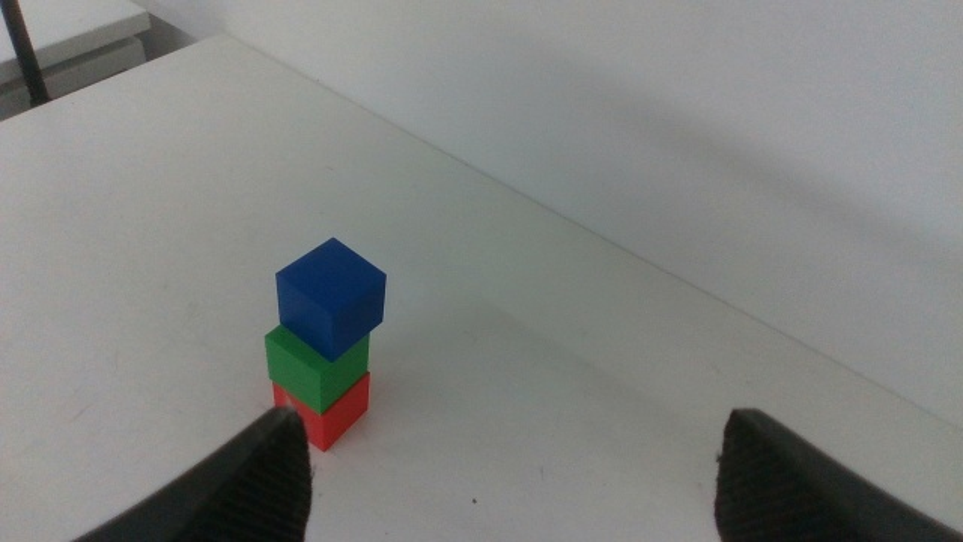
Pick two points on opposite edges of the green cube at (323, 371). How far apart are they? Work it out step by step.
Actual span ≈ 6.5 cm
Edge pixels: (268, 365), (360, 376)
Span in the image = √((360 − 268)² + (376 − 365)²) = 93 px
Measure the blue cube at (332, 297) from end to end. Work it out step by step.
Actual span ≈ 6.9 cm
Edge pixels: (295, 261), (368, 333)
Span in the image = √((368 − 295)² + (333 − 261)²) = 103 px
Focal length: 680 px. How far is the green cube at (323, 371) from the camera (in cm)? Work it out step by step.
Depth = focal length × actual span ÷ span in the image = 680 × 6.5 ÷ 93 = 47.5 cm
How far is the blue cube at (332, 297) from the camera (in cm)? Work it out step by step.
Depth = focal length × actual span ÷ span in the image = 680 × 6.9 ÷ 103 = 45.6 cm
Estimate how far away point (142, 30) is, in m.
0.94
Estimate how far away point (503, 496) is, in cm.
51.3
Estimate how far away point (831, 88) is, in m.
0.55
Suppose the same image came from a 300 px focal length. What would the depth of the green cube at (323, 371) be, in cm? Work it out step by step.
Depth = focal length × actual span ÷ span in the image = 300 × 6.5 ÷ 93 = 21.0 cm
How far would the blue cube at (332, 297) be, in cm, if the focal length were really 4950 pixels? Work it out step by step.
Depth = focal length × actual span ÷ span in the image = 4950 × 6.9 ÷ 103 = 331.6 cm
